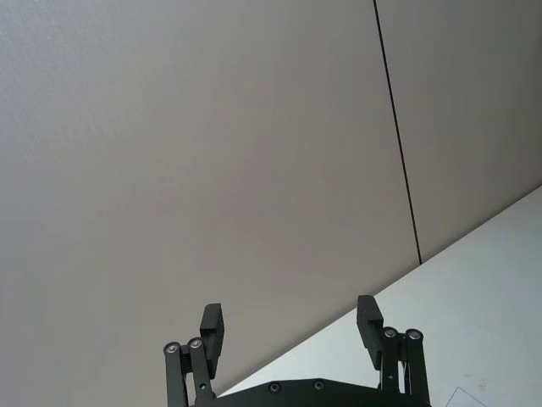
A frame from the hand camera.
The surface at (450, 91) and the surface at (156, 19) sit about 0.46 m from each other.
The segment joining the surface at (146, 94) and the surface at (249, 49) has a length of 0.13 m.
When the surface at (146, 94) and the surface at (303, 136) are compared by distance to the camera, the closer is the surface at (146, 94).
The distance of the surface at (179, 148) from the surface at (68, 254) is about 0.15 m.
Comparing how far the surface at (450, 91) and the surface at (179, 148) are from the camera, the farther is the surface at (450, 91).
